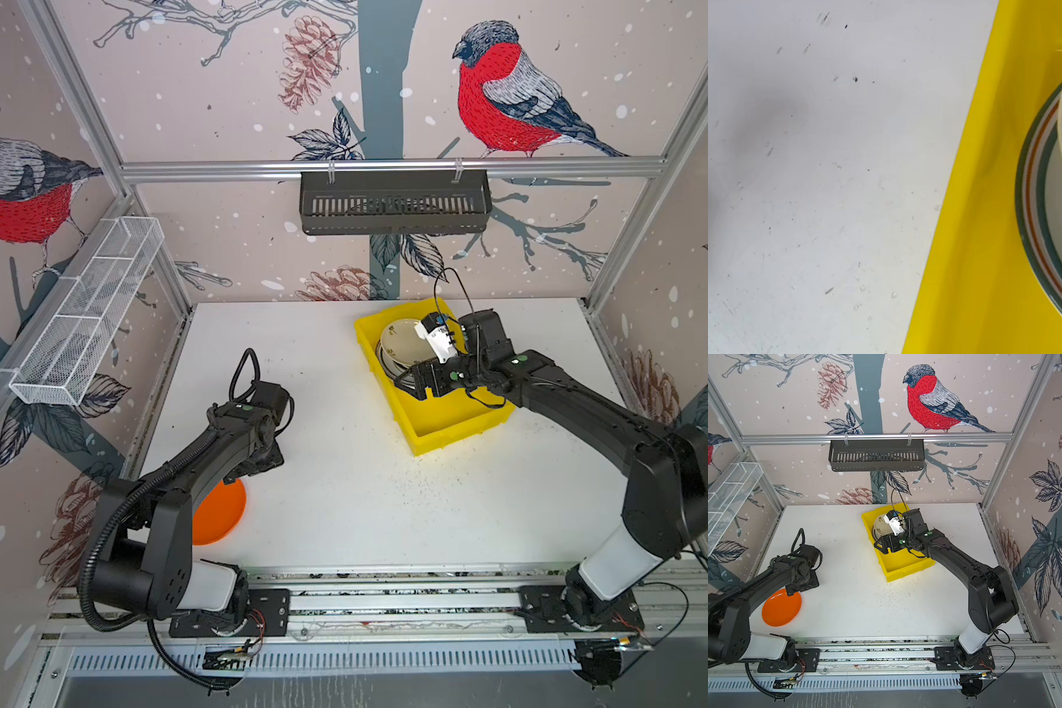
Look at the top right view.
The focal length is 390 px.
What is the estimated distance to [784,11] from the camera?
484 mm

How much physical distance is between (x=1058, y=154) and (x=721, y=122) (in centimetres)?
36.3

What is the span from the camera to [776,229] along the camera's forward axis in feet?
1.173

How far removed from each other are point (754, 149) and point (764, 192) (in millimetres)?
53

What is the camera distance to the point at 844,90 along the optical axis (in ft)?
1.288

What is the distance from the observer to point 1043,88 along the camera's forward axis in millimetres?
296

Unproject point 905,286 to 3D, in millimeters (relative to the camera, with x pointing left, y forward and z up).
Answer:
(-15, 289, -77)

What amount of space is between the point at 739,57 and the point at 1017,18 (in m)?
0.362

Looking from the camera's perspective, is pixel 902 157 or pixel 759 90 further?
pixel 759 90

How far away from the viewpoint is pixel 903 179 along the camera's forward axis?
12.90 inches

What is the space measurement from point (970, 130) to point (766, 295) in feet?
0.746

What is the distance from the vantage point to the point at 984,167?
0.209 metres

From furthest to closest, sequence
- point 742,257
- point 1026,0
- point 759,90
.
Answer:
point 759,90 → point 742,257 → point 1026,0

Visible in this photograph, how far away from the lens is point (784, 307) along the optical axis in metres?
0.322

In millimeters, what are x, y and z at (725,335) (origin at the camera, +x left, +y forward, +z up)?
(141, 332, -132)

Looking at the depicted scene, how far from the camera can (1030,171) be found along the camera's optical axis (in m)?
0.235

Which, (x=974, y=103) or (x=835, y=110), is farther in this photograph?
(x=835, y=110)

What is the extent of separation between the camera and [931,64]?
36.4 centimetres

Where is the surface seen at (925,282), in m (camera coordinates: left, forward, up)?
(-0.019, 0.184, -0.047)

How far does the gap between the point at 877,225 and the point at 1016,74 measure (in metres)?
0.147

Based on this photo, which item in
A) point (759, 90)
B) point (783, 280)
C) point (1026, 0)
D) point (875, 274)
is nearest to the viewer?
point (1026, 0)

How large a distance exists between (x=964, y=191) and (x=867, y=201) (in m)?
0.148
